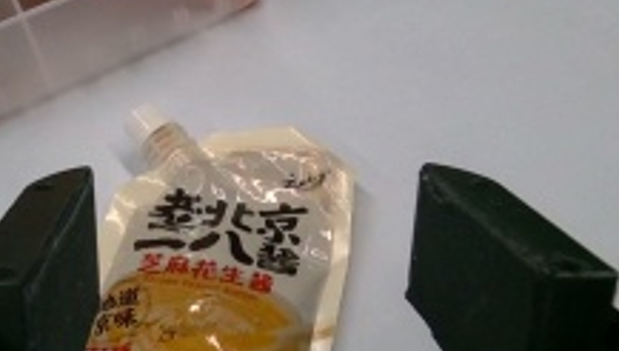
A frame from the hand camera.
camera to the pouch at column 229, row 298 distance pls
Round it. about 8 inches
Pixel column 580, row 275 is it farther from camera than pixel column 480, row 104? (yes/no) no
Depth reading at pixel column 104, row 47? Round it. about 11 inches
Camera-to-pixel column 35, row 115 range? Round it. about 11 inches
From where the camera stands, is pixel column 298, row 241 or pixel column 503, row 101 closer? pixel column 298, row 241
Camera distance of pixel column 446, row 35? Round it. about 13 inches
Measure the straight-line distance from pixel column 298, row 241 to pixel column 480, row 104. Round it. about 4 inches
